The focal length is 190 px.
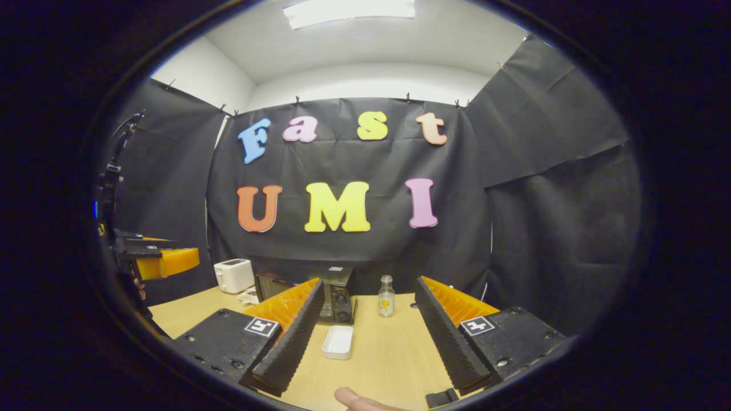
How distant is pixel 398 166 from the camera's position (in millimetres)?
1009

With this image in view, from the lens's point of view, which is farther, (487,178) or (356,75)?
(356,75)

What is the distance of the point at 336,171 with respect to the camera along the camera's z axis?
1017 millimetres

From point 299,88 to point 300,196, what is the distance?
1.38 meters

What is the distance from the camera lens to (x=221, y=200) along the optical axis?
925 mm

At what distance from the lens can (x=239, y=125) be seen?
3.231 feet

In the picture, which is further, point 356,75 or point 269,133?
point 356,75

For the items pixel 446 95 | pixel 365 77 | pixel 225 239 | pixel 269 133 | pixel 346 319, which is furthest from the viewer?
pixel 365 77

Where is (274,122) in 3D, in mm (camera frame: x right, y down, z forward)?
(-652, -692, 1027)

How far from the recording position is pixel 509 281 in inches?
26.00

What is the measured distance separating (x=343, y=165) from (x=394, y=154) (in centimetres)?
30.9

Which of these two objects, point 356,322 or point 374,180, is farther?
point 374,180

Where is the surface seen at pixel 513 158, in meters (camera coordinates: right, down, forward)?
(0.732, -0.291, 0.668)

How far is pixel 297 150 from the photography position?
1.03 m

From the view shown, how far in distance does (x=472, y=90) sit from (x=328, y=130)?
1.62 m

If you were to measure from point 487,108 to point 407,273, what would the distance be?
1.24 m

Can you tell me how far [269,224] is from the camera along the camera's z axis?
943 millimetres

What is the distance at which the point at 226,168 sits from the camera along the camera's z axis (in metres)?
0.95

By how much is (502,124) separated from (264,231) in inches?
59.92

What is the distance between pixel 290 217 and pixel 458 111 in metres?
1.42

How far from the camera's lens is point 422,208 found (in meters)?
0.97

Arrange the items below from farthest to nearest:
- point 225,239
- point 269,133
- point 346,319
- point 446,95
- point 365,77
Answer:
point 365,77 > point 446,95 > point 269,133 > point 225,239 > point 346,319

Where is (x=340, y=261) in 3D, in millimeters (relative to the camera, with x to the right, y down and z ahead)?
(-142, 311, 931)
